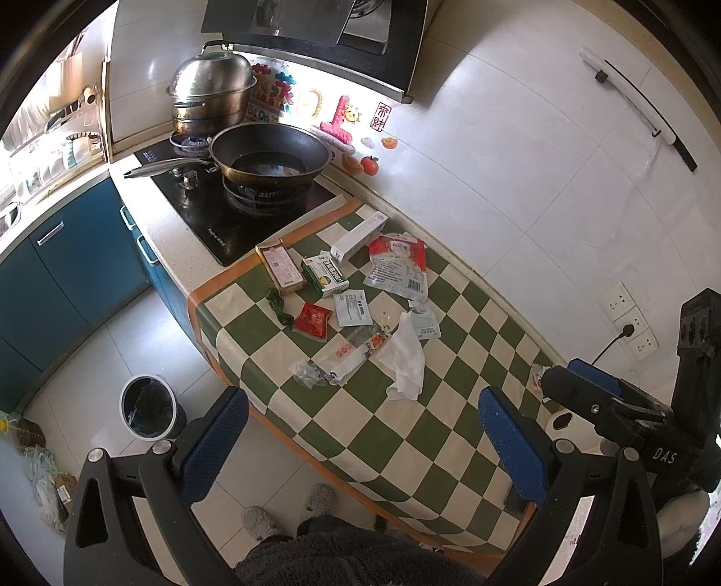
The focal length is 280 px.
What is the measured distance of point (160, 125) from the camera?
654 millimetres

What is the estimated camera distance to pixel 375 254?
0.638 metres

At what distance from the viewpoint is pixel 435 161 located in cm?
58.7

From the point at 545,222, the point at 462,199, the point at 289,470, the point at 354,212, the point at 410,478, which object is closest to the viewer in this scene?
the point at 410,478

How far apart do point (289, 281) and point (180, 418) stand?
0.774m

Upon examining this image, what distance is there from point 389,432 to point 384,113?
729 mm

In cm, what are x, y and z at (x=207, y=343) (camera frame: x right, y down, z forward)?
(-32.9, 8.2, 51.8)

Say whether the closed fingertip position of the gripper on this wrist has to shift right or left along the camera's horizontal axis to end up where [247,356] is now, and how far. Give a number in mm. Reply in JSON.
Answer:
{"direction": "left", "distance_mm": 196}

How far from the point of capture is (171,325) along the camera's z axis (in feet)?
3.645

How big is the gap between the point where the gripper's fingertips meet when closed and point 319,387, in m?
0.345

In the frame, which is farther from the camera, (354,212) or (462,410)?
(354,212)

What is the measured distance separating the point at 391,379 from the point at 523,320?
445 mm

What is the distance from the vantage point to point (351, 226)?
698 mm

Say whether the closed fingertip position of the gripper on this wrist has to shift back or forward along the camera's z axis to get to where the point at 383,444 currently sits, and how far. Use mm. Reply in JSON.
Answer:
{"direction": "forward", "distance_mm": 298}

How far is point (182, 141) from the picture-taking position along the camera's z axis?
644 mm

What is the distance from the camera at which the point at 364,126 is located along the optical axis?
63.3 cm

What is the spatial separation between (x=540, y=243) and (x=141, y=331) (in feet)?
5.302

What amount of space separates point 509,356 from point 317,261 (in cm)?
52.9

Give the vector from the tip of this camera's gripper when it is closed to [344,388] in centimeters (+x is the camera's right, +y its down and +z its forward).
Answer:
(-2.9, 11.1, 33.4)

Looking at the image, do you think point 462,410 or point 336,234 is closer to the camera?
point 462,410

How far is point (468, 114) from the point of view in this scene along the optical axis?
0.466 m

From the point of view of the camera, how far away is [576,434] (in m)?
0.435

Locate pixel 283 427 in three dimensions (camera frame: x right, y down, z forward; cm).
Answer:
(-15.1, 23.7, 48.2)

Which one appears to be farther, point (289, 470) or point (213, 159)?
point (289, 470)

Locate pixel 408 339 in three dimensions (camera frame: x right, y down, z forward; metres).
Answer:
(0.097, 0.069, 0.545)

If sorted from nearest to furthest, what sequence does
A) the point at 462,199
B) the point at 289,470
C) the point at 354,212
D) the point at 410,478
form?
the point at 410,478
the point at 462,199
the point at 354,212
the point at 289,470

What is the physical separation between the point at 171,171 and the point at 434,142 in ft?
2.476
